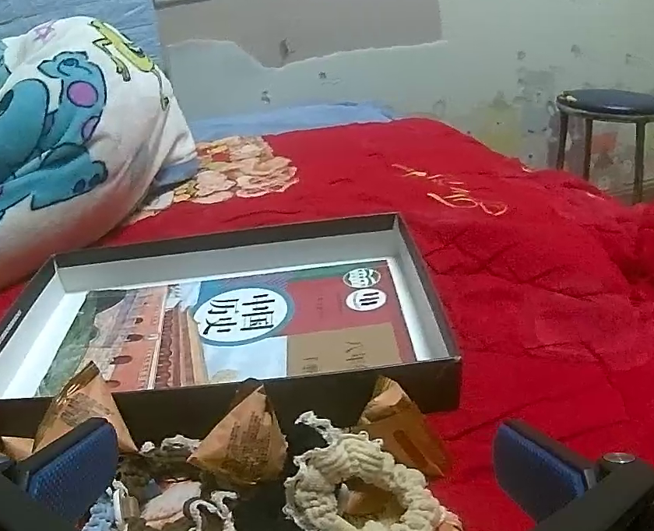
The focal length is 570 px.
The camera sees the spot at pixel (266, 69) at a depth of 1.33 m.
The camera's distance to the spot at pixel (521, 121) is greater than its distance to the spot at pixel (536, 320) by 1.20 m.
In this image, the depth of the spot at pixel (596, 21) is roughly 1.56 m.
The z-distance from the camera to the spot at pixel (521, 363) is 0.35 m.
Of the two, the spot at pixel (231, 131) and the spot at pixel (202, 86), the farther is the spot at pixel (202, 86).
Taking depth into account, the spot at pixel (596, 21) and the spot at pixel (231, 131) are 1.25 m apart.
